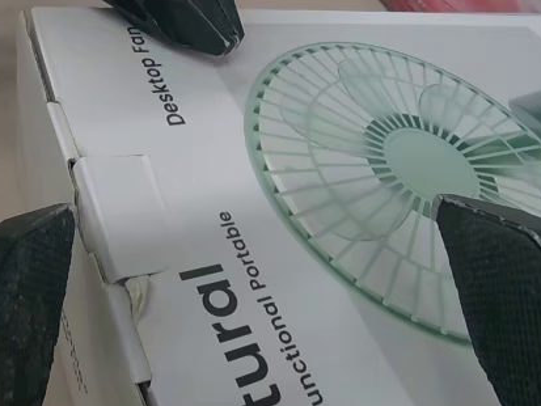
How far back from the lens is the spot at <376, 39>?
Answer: About 18.8 cm.
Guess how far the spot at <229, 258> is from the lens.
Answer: About 11.0 cm.
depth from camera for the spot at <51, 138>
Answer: About 12.1 cm.
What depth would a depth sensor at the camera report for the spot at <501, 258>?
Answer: About 8.5 cm.
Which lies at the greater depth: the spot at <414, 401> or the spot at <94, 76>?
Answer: The spot at <94, 76>.
